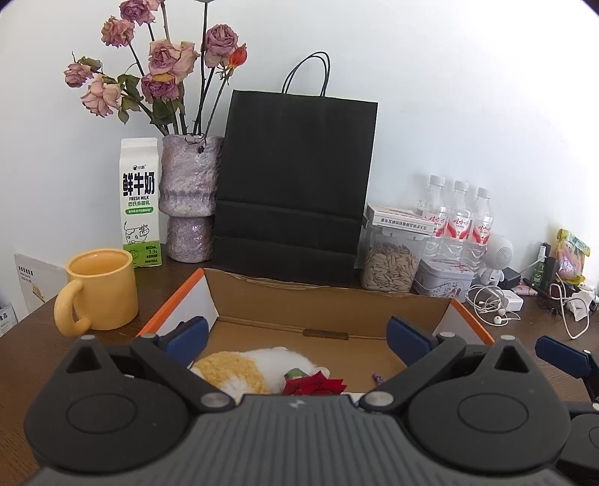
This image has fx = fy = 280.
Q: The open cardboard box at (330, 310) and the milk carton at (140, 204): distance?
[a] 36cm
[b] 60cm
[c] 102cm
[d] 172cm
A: a
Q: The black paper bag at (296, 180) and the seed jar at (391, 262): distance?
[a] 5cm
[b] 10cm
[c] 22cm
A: c
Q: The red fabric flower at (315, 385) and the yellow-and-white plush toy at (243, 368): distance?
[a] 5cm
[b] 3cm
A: a
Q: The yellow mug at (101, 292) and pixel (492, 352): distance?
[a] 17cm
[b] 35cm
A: b
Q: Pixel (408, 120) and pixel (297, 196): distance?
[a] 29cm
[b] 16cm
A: a
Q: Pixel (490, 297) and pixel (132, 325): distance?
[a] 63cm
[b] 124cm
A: a
